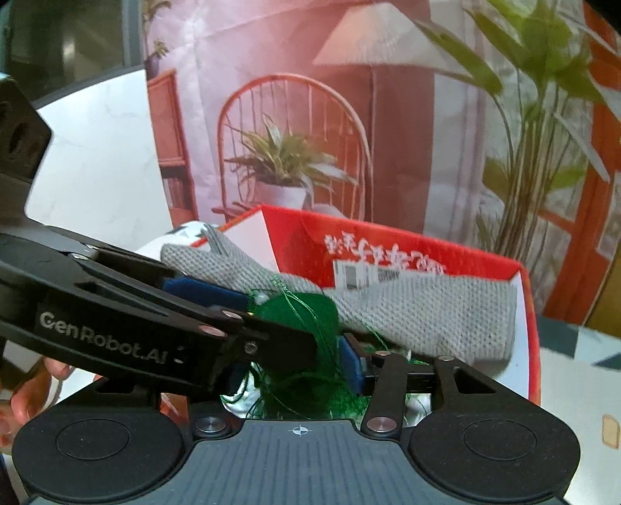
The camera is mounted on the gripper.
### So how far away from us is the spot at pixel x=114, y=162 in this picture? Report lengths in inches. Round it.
approximately 38 in

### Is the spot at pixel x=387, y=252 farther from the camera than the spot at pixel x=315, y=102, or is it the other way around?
the spot at pixel x=315, y=102

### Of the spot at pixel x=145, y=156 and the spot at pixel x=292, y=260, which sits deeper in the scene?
the spot at pixel x=145, y=156

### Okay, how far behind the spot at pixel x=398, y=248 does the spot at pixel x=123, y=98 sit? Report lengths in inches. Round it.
approximately 23 in

